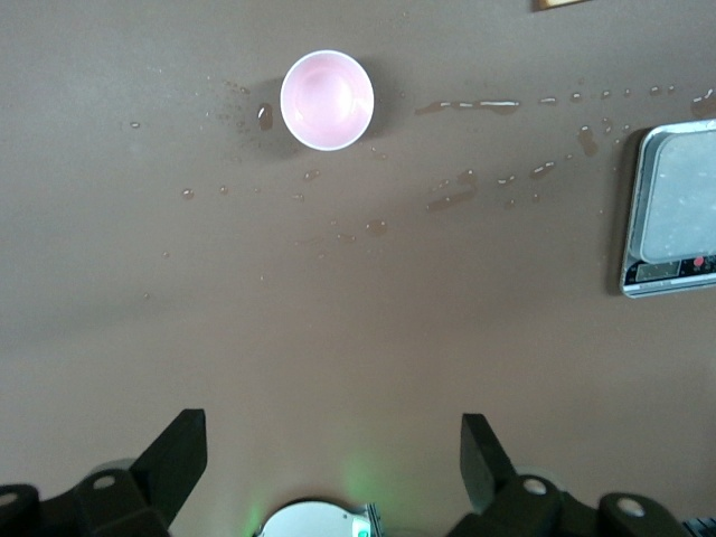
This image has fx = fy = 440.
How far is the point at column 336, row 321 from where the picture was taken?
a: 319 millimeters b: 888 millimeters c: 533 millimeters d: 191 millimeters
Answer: c
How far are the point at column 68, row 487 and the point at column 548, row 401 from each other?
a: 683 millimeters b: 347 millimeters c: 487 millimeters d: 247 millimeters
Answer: a
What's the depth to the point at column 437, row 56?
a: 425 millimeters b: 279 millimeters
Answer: a
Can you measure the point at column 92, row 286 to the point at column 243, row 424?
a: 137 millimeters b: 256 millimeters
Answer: b
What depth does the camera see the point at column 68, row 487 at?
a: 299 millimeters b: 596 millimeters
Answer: b
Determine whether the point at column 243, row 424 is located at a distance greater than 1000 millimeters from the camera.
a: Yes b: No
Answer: b
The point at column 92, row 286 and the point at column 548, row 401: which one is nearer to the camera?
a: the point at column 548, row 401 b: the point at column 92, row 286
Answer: b
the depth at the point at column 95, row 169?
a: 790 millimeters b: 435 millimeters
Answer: b
